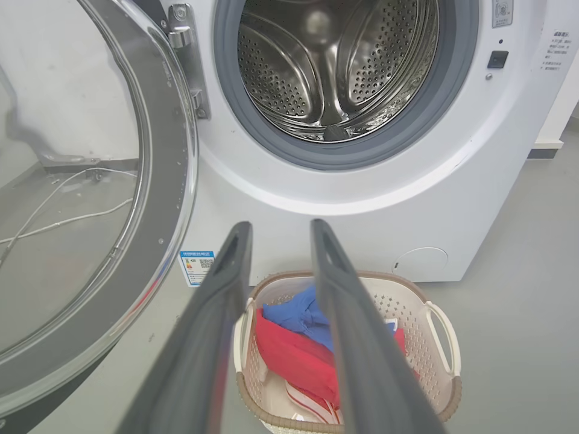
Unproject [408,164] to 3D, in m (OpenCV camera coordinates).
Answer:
(0.195, -0.085, 0.480)

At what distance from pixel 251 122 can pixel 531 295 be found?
2.348 feet

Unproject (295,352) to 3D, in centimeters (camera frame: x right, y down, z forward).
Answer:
(0.8, 19.5, 42.9)

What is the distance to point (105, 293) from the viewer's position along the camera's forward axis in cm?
28.4

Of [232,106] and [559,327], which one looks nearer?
[232,106]

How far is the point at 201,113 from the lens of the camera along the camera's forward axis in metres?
0.426

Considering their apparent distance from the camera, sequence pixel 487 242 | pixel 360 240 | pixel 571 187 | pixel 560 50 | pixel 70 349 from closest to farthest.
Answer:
pixel 70 349, pixel 560 50, pixel 360 240, pixel 487 242, pixel 571 187

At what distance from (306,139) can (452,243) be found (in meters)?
0.352

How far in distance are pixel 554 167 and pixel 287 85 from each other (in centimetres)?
106.9

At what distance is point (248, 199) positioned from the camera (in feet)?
1.647

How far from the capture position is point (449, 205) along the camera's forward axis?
511 millimetres

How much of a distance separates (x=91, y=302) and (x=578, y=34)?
62.6 cm

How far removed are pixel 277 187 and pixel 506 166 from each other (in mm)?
371

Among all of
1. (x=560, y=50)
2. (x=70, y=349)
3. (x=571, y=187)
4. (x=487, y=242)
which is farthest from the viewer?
(x=571, y=187)

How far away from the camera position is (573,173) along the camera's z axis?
1037mm

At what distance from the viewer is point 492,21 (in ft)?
1.143

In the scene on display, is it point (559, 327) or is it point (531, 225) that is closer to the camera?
point (559, 327)

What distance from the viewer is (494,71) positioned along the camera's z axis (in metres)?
0.386

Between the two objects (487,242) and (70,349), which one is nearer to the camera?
(70,349)

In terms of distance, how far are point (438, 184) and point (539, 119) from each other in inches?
6.46

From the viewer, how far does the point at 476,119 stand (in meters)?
0.429

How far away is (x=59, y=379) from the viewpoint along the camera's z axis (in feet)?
0.715

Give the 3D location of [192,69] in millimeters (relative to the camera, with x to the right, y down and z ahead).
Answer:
(-129, -197, 389)
